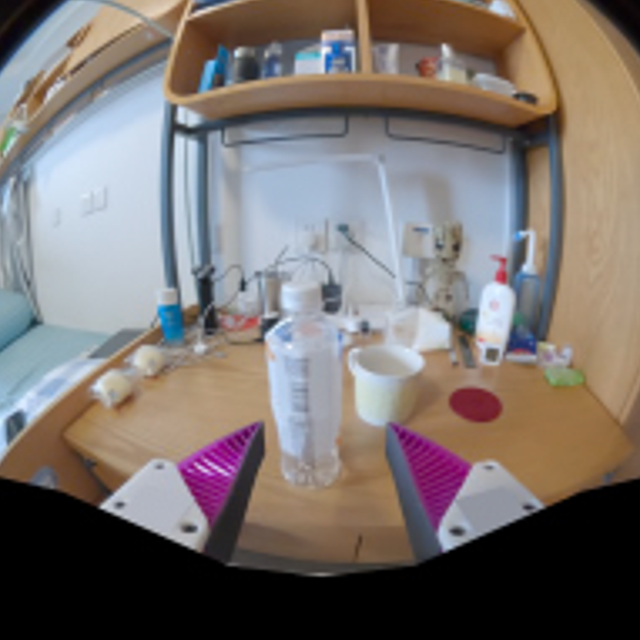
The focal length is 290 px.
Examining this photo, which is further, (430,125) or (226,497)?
(430,125)

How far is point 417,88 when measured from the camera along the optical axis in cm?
36.7

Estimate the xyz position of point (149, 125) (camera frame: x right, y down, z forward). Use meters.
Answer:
(-0.559, -0.622, 0.659)

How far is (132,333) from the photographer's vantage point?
2.735 feet

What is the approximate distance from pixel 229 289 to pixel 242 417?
0.490 metres

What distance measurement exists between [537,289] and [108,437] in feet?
2.725

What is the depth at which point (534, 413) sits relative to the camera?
328 mm

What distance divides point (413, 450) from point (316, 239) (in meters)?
0.651

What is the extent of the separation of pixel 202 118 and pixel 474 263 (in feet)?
2.530

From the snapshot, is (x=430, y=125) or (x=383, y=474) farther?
(x=430, y=125)

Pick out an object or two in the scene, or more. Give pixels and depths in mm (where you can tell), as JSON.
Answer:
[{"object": "white spray bottle", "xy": [494, 306], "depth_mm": 486}, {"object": "bed", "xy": [8, 366]}, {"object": "blue-capped bottle", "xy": [172, 316], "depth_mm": 530}, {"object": "clear plastic bottle", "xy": [306, 400]}, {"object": "white cup", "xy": [387, 383], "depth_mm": 320}, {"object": "wooden table", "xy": [155, 427], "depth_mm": 340}]

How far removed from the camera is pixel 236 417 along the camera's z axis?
37.4cm

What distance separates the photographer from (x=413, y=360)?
368mm

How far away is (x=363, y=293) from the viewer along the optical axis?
2.443 feet

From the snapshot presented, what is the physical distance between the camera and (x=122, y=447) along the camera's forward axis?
292 mm

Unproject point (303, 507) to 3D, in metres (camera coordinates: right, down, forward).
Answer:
(-0.017, 0.185, 0.245)

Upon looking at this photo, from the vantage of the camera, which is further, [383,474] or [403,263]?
[403,263]

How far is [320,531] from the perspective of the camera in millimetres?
218
